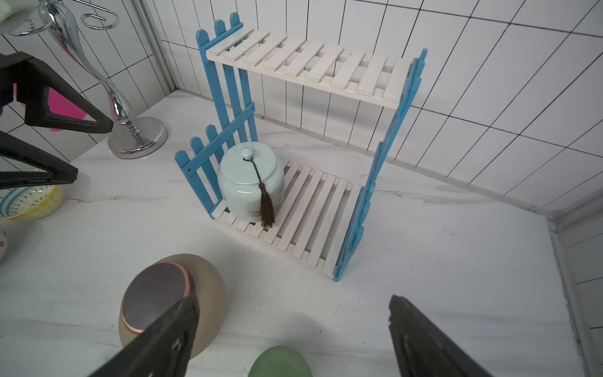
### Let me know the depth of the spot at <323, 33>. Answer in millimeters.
471

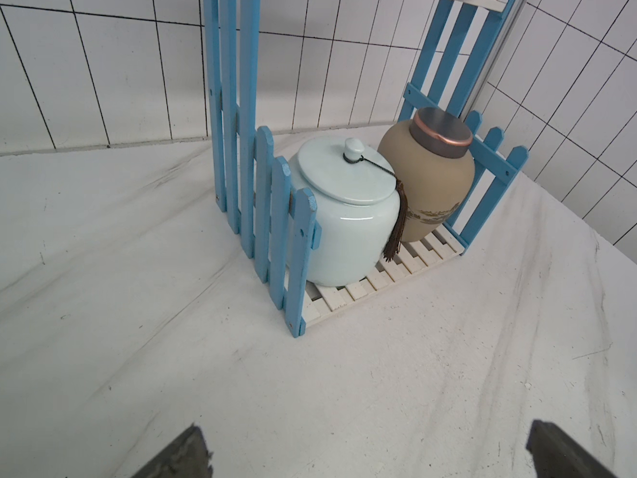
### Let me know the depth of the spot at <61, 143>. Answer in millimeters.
440

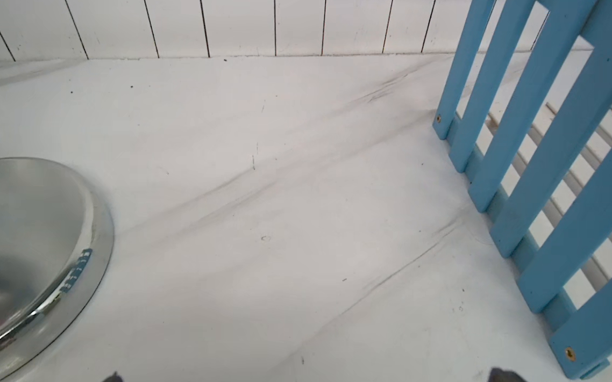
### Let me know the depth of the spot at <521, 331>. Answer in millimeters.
207

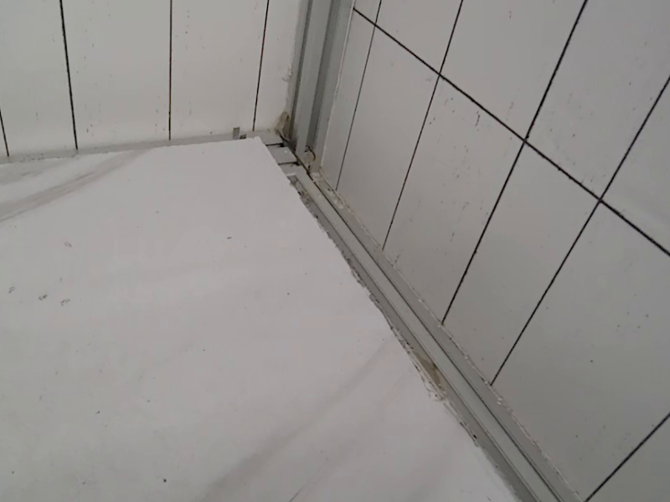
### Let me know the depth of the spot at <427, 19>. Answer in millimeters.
380

